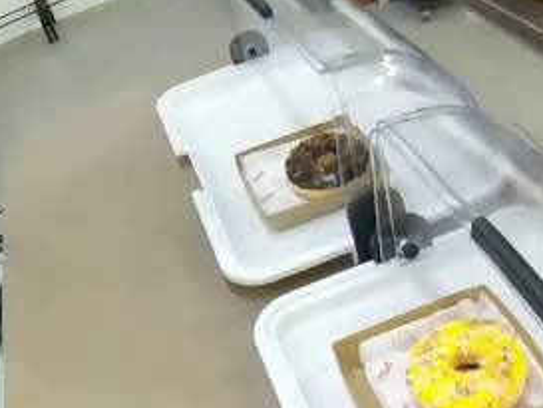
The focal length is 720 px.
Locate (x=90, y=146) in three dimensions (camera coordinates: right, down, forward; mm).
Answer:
(-257, -87, 1018)

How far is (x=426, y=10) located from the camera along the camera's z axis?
3212 millimetres

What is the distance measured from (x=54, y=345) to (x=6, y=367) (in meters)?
0.056

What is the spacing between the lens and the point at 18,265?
2.718 feet

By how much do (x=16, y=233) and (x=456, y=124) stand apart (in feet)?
1.930

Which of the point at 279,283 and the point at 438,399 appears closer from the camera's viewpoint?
the point at 438,399

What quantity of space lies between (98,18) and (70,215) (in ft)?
11.145

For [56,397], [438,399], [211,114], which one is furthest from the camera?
[211,114]

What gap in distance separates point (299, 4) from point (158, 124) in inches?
13.98

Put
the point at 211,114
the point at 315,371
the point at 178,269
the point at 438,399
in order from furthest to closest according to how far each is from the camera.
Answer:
the point at 211,114
the point at 178,269
the point at 315,371
the point at 438,399

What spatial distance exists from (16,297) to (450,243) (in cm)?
47.7

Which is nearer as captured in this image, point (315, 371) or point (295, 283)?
point (315, 371)

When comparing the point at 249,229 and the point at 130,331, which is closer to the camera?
the point at 130,331

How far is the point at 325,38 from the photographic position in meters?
0.661

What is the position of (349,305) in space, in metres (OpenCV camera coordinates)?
(0.069, 0.088, 0.632)

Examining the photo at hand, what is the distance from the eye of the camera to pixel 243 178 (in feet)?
2.687

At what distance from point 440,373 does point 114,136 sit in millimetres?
646

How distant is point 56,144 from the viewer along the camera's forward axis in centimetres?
105.3

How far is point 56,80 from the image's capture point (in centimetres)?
344.8

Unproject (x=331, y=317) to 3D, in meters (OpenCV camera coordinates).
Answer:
(0.053, 0.098, 0.626)

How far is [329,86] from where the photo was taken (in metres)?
0.617

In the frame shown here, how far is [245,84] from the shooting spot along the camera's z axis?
1012mm

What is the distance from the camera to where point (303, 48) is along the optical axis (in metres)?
0.658
